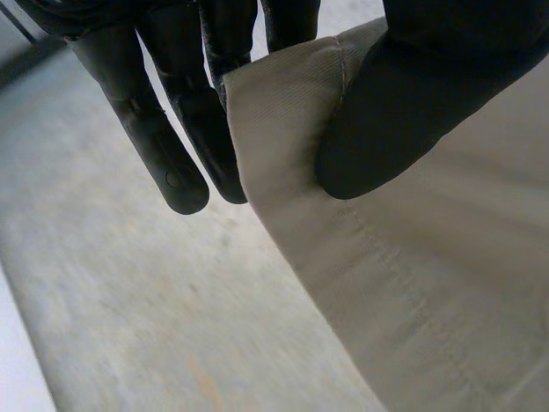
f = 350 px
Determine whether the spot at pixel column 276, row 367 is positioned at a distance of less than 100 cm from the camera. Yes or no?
yes
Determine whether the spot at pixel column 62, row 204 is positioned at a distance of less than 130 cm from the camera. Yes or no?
yes
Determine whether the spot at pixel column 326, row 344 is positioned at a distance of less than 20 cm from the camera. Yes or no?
no
